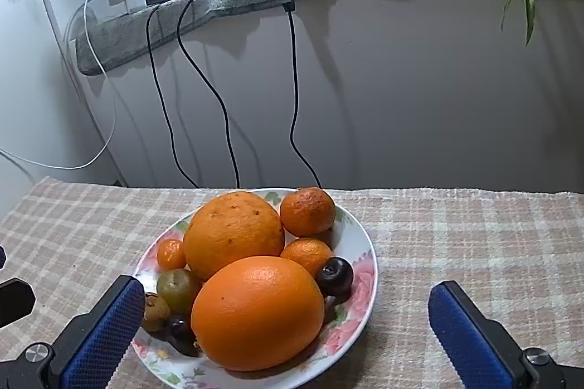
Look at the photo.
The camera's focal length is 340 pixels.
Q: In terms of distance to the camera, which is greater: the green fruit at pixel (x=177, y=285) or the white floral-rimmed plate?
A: the green fruit
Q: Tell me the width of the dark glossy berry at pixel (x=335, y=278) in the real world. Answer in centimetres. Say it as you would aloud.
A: two centimetres
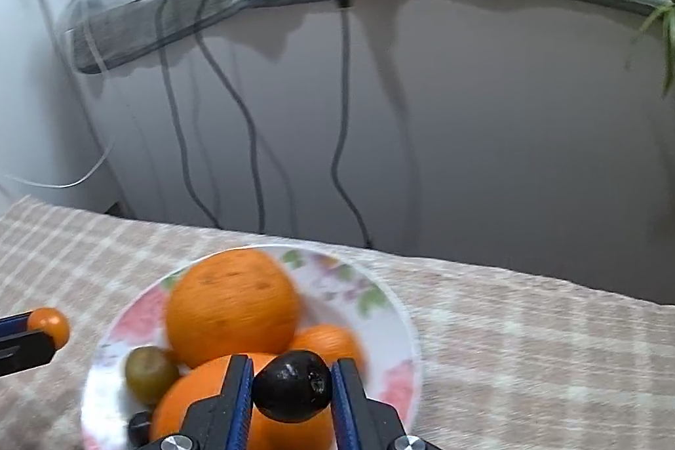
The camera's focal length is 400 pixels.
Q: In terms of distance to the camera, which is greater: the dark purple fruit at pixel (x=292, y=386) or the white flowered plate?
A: the white flowered plate
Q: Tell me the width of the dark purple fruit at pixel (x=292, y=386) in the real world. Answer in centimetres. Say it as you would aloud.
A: two centimetres
